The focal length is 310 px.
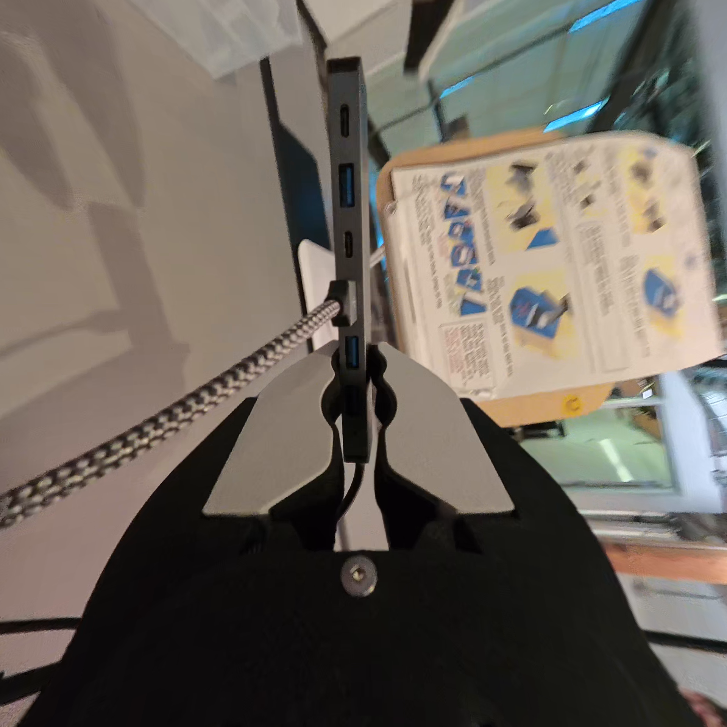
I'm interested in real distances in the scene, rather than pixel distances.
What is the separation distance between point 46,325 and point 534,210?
1.455 ft

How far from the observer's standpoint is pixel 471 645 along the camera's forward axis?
0.043 meters

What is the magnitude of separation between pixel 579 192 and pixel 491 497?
1.391ft

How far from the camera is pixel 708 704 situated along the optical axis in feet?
7.468

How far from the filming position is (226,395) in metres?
0.078

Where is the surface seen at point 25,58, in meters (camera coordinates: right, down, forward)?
(-0.198, -0.179, 0.179)

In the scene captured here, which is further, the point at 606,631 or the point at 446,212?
the point at 446,212

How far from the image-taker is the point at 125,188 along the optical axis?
220mm

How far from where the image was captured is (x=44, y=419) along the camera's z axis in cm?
16.3

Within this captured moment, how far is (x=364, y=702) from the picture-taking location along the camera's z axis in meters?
0.038

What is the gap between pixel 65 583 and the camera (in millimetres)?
161

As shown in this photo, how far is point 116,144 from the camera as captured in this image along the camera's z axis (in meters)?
0.219

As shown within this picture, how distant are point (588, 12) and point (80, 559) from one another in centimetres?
491.3

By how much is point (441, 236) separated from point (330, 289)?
0.303 meters

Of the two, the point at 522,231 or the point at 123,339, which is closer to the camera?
the point at 123,339

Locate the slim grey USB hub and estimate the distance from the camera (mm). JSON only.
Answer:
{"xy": [348, 220], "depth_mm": 98}

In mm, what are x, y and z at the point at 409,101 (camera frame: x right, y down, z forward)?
(498, -2860, 3332)

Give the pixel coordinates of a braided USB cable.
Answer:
(171, 418)

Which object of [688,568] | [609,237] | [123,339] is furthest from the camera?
[688,568]
